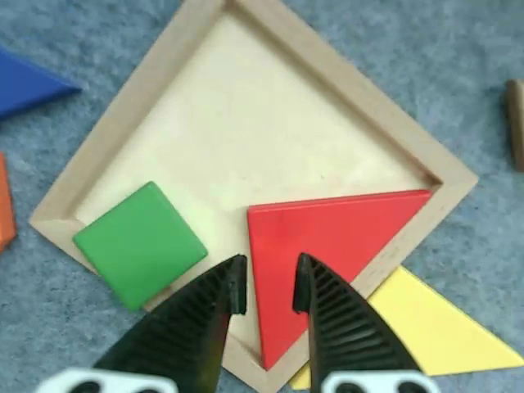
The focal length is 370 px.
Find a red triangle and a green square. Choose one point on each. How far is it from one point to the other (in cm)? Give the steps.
Red triangle: at (327, 233), depth ≈ 13.9 cm
Green square: at (141, 242), depth ≈ 13.7 cm
Offset across the image ≈ 7.0 cm
Depth offset = 13.9 - 13.7 = 0.2 cm
Distance = √(offset across the image² + depth offset²) = √(7.0² + 0.2²) = 7.0 cm
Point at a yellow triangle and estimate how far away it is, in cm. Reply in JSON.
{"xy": [426, 323], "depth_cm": 14.5}
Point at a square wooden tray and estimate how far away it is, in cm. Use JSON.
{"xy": [124, 110], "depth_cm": 13.4}
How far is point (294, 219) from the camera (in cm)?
13.8
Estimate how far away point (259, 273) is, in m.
0.14
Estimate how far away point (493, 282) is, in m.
0.15
